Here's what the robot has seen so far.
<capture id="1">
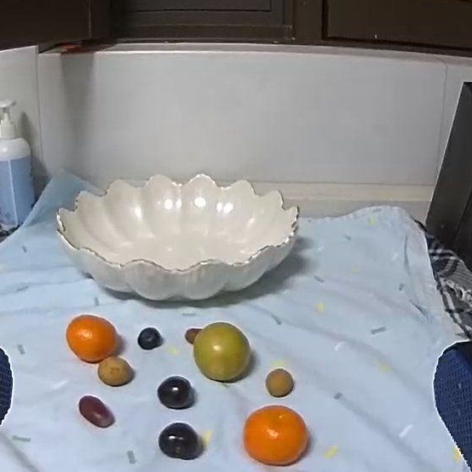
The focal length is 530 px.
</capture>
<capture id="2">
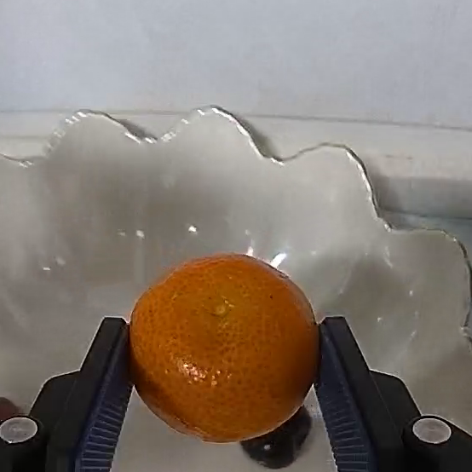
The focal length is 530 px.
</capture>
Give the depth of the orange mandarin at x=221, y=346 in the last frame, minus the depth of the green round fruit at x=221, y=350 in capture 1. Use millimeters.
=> -314 millimetres
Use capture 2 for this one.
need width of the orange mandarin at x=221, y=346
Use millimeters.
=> 41 millimetres
